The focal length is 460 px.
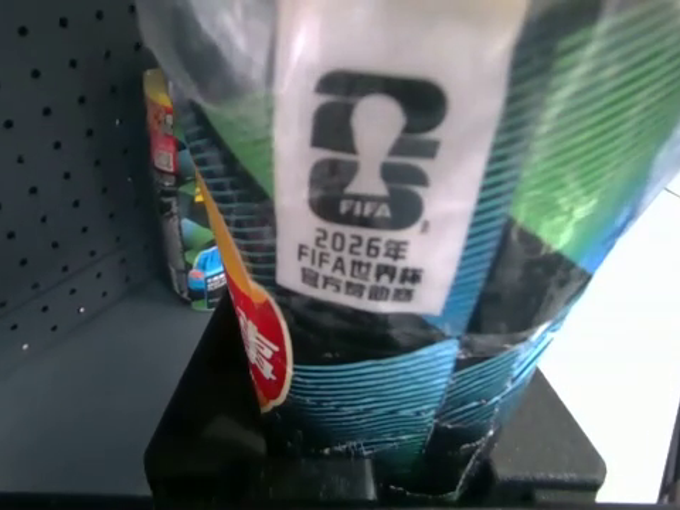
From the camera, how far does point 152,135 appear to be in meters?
0.313

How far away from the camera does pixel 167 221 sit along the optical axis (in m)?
0.354

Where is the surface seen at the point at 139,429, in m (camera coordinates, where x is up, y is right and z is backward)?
(-0.127, -0.145, -0.330)

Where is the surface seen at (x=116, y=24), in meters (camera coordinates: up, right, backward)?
(0.151, -0.146, -0.298)

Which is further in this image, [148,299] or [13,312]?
[148,299]

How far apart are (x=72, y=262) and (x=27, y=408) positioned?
11.1 centimetres

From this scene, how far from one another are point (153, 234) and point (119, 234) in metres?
0.038

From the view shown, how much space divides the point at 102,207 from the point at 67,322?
0.334ft

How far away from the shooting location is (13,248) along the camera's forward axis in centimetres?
30.3

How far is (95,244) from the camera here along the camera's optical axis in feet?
1.188

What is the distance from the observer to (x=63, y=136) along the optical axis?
299 millimetres

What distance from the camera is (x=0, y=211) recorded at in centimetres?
28.5

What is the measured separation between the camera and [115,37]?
0.301 m

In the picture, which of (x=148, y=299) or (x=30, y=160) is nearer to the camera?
(x=30, y=160)

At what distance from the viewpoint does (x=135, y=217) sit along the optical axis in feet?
1.264

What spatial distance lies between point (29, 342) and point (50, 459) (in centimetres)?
9.5

